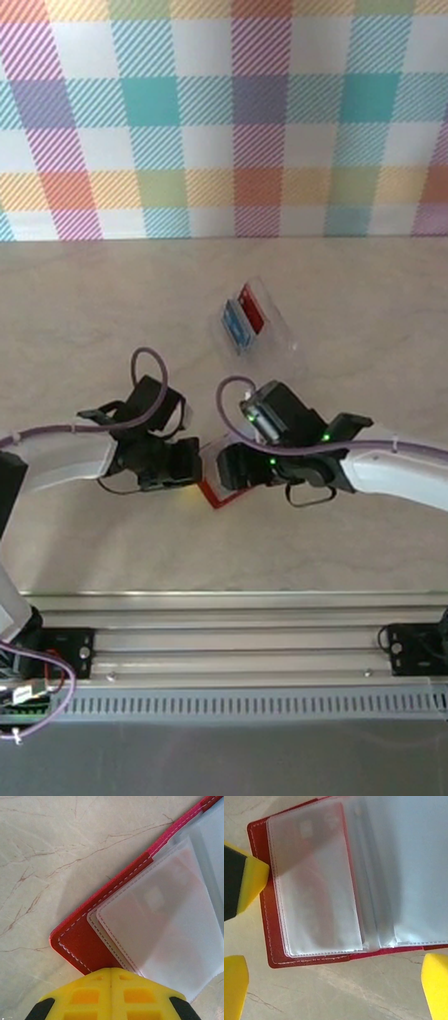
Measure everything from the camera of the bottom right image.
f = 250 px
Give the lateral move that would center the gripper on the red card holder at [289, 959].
Left by 2.9 centimeters
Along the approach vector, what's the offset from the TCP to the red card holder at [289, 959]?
5.3 centimeters
